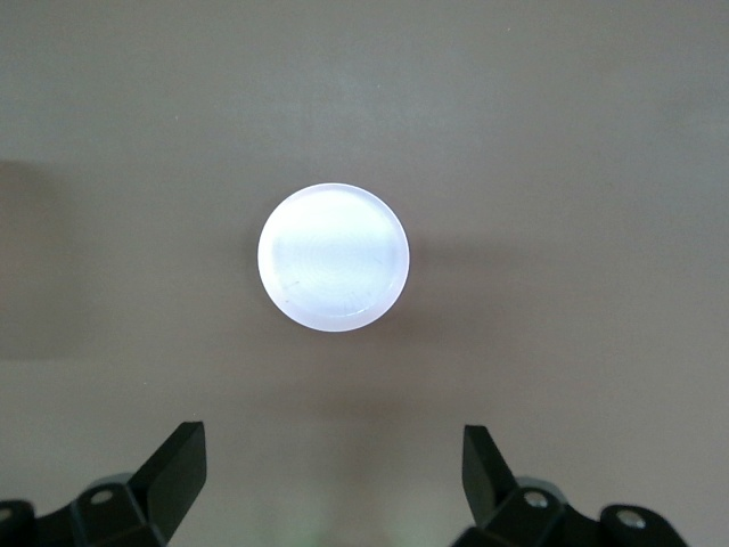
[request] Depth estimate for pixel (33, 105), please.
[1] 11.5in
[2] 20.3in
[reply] [2] 20.3in
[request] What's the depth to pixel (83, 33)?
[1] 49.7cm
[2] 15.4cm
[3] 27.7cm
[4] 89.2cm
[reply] [1] 49.7cm
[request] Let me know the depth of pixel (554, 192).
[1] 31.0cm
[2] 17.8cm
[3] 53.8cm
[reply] [3] 53.8cm
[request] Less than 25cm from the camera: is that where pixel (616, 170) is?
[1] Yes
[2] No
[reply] [2] No
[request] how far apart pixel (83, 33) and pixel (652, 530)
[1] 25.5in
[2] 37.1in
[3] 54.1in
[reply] [1] 25.5in
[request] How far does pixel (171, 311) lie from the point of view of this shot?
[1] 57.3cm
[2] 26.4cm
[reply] [1] 57.3cm
